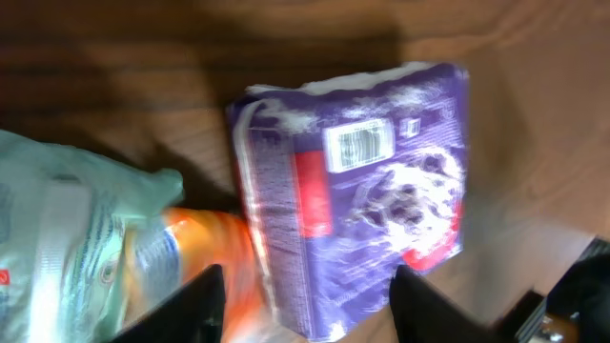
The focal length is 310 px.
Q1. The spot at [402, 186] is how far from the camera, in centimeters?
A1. That's 14.9 centimeters.

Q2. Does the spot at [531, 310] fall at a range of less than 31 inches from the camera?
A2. Yes.

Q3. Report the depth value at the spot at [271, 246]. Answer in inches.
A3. Its depth is about 5.6 inches.

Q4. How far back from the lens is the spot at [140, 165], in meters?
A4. About 0.136 meters.

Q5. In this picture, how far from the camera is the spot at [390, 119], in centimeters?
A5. It's roughly 13.7 centimeters from the lens.

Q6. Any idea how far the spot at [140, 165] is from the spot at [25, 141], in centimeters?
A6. Somewhere around 3.9 centimeters.

